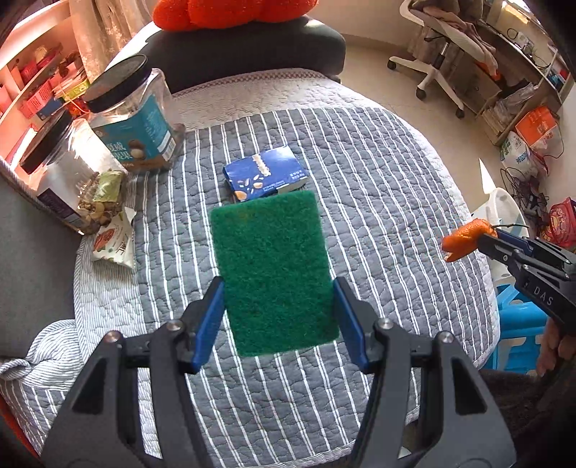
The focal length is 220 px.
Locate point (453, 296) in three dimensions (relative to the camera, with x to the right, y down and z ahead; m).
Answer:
(0.252, 0.101, 0.231)

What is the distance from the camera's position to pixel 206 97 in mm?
347

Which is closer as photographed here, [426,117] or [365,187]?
[365,187]

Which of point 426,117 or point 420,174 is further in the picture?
point 426,117

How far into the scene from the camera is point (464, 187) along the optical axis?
662 millimetres

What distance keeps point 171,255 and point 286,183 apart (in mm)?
164

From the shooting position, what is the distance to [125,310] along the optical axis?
0.21m

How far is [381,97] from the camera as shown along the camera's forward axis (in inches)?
32.85

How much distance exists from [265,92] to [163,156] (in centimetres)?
22.1

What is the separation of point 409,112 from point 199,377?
3.853 ft

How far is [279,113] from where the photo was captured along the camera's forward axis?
32.6 cm

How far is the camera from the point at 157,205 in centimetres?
26.6

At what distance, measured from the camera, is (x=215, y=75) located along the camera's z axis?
1.202 feet

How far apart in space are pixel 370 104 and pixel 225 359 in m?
0.48

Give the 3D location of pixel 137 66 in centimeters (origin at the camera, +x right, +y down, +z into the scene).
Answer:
(-15.6, -17.8, 15.9)

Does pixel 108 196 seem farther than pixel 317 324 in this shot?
Yes

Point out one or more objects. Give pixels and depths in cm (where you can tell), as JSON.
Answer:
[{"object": "grey cushion", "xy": [29, 259]}, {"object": "torn snack wrapper", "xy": [115, 241], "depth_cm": 23.2}, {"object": "blue carton", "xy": [265, 176], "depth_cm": 26.3}]

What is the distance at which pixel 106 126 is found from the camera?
0.595ft
